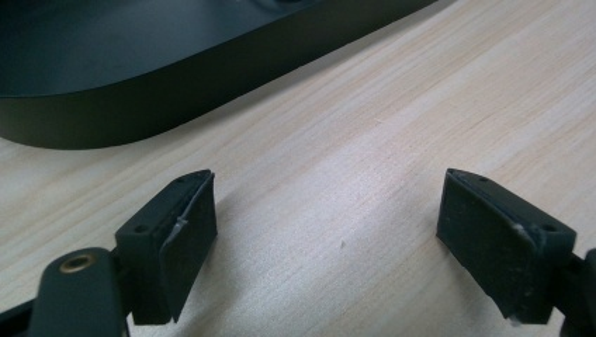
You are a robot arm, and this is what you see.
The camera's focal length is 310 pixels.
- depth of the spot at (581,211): 11 cm
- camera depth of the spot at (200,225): 8 cm
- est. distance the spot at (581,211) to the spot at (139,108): 16 cm
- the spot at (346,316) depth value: 9 cm
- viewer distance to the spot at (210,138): 12 cm
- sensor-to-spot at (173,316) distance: 7 cm
